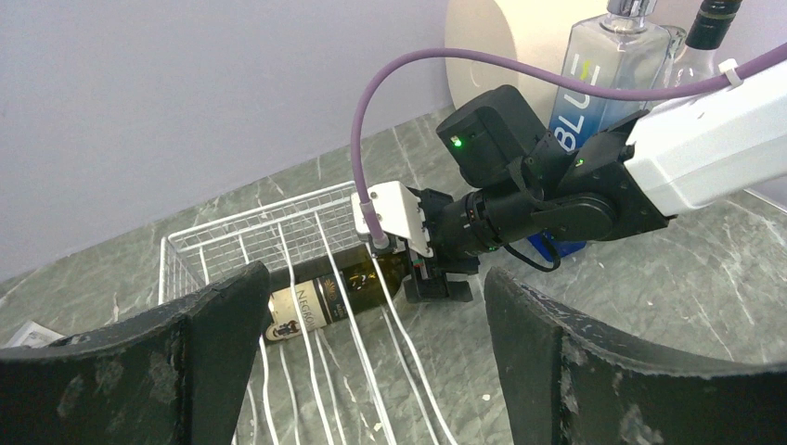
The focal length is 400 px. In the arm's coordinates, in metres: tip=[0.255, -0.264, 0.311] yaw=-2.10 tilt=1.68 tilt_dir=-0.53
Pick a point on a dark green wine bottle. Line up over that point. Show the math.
Dark green wine bottle: at (320, 297)
Going straight down, the gripper lands: below the image
Gap right in the image ≈ -0.085 m
Gap up in the image ≈ 0.149 m
Image right, in the arm's axes = (cos(yaw), sin(yaw)) = (cos(-2.10), sin(-2.10)) = (-0.505, -0.863)
Image up, in the arm's axes = (-sin(yaw), cos(yaw)) = (0.863, -0.505)
Move = gap right × image right + gap up × image up = -0.085 × (-0.505, -0.863) + 0.149 × (0.863, -0.505) = (0.172, -0.002) m
Goal = tip + move = (0.255, -0.264) + (0.172, -0.002) = (0.427, -0.266) m
Length of the move = √(0.172² + (-0.002)²) = 0.172 m
Lined up before the move (within 0.02 m)? 0.172 ≥ 0.02, so no
